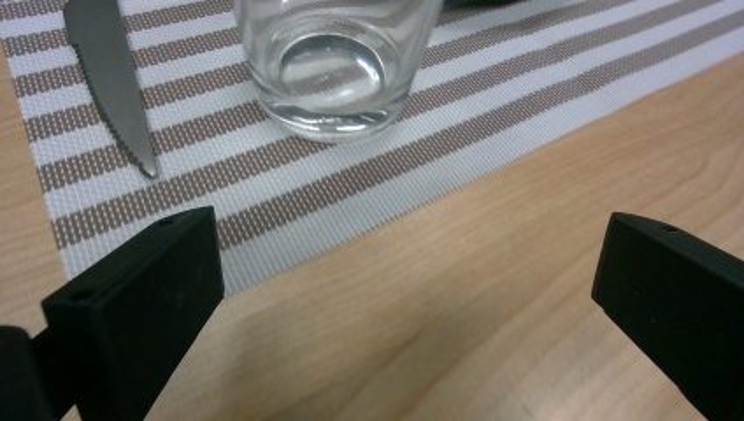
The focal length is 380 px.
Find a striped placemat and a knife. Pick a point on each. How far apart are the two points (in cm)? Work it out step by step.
Striped placemat: at (490, 106), depth ≈ 17.1 cm
Knife: at (109, 79), depth ≈ 14.8 cm
Difference in the image plane ≈ 15.6 cm
Depth difference = 17.1 - 14.8 = 2.3 cm
Total distance = sqrt(difference in the image plane^2 + depth difference^2) = sqrt(15.6^2 + 2.3^2) = 15.8 cm
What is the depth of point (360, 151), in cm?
15.1
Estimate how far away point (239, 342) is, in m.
0.11
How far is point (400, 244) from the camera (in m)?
0.13
